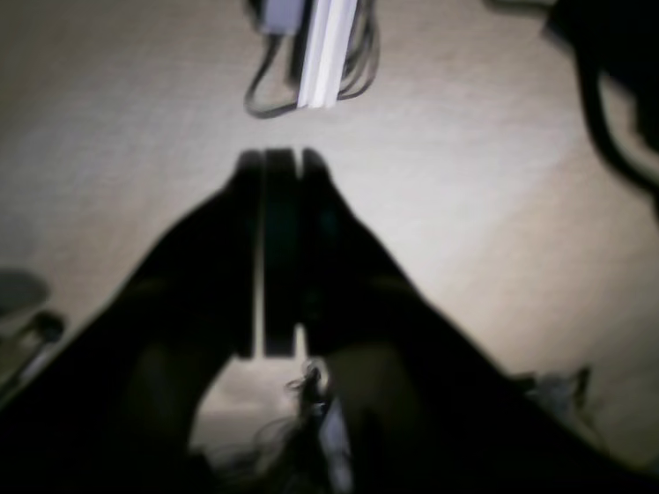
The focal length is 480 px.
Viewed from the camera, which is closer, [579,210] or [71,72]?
[71,72]

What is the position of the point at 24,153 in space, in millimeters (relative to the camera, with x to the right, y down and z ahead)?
(-547, -167, 798)

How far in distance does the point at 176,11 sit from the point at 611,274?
4.142ft

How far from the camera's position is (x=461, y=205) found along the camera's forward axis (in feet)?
3.578

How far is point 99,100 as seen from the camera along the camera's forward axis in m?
0.763

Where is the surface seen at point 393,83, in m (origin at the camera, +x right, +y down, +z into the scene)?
(0.111, -0.292, 0.858)

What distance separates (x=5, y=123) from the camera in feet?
2.474

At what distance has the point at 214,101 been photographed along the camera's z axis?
2.648 feet

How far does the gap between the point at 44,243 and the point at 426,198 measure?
814 millimetres

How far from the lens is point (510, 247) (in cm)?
121.6

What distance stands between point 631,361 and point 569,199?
90.2cm

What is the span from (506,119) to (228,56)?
0.548 m

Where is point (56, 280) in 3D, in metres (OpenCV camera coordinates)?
(-0.609, 0.076, 1.013)

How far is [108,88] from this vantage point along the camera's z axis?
75.3 centimetres

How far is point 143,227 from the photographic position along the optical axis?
0.962 meters

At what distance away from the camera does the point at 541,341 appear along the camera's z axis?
1.538 m

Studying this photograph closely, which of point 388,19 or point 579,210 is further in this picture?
point 579,210

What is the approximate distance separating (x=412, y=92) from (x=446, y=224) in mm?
355

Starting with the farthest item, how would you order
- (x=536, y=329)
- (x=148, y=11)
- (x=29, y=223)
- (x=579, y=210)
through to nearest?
(x=536, y=329)
(x=579, y=210)
(x=29, y=223)
(x=148, y=11)

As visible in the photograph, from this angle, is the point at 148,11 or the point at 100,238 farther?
the point at 100,238

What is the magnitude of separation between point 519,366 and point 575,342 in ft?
0.604

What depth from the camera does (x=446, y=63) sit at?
853 millimetres

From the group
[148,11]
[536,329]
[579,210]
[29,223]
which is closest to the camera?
[148,11]
